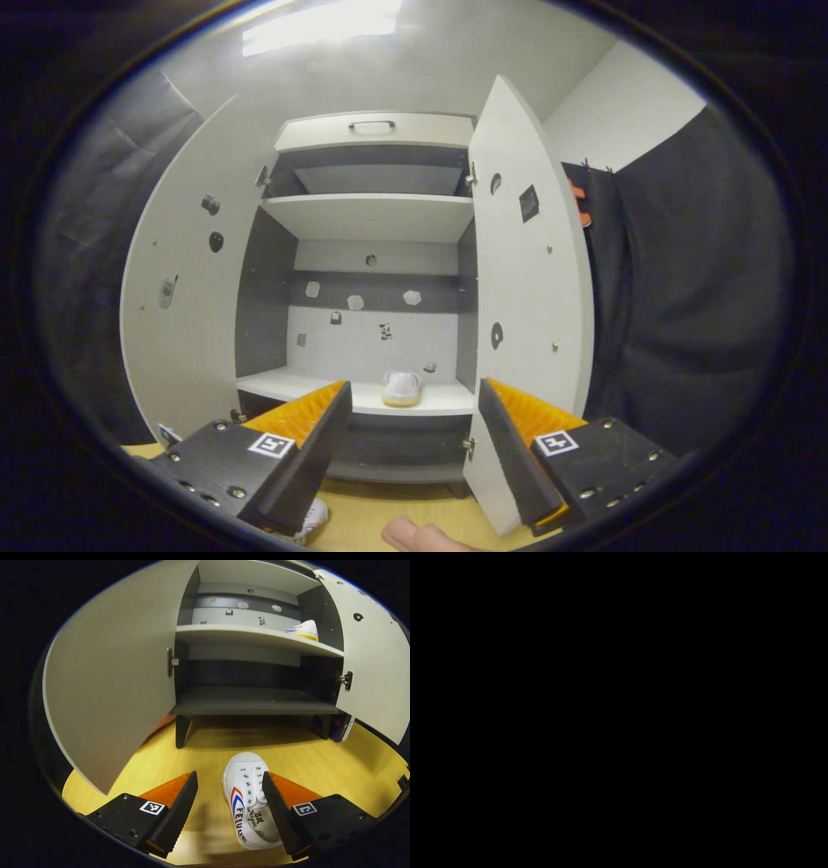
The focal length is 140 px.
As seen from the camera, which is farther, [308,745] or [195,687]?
[195,687]

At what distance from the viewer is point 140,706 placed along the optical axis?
0.15 m

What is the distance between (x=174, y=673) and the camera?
28.7 cm

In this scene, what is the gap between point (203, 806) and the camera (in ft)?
0.58

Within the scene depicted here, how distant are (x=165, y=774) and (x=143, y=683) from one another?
0.21 m

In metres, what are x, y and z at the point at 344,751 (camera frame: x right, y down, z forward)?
(0.406, 0.130, 0.227)

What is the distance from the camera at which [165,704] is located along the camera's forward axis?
0.738ft

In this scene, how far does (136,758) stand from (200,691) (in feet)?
0.91

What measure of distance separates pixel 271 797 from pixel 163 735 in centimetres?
34.9

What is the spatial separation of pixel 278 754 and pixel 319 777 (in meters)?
0.12

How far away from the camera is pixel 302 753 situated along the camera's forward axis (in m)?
0.27

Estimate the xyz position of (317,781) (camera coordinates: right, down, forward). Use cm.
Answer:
(22.5, 16.7, 17.7)

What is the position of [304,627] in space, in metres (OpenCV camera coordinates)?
(0.229, -0.250, 0.203)

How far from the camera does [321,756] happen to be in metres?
0.24

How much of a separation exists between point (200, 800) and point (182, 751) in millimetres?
152

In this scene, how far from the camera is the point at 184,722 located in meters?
0.30

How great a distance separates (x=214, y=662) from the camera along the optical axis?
461 mm

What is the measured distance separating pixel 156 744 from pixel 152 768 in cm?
9.4

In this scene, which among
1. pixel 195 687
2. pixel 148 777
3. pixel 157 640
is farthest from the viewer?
pixel 195 687

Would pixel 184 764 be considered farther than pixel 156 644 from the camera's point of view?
Yes

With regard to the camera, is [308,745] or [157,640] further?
[308,745]

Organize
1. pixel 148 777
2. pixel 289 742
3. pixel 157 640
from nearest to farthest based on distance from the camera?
pixel 157 640
pixel 148 777
pixel 289 742

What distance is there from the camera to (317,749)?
0.27m
